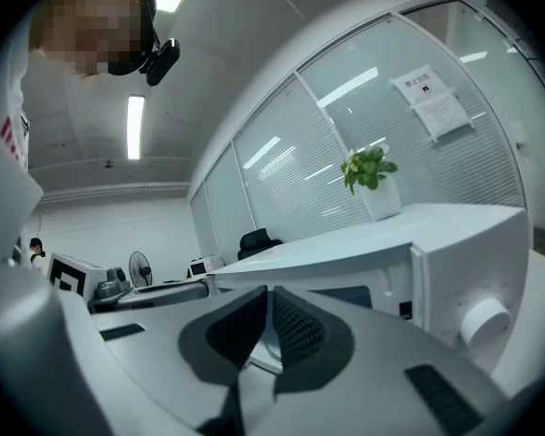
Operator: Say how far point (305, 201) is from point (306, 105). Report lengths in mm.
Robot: roughly 823 mm
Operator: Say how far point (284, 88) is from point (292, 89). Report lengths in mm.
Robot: roughly 115 mm
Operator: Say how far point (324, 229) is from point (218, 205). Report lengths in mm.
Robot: roughly 1647 mm
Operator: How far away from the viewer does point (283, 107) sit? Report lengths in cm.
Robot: The depth is 112.0 cm.
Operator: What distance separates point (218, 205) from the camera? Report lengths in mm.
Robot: Roughly 2078 mm.
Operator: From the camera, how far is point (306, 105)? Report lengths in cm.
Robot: Maybe 96.9 cm.
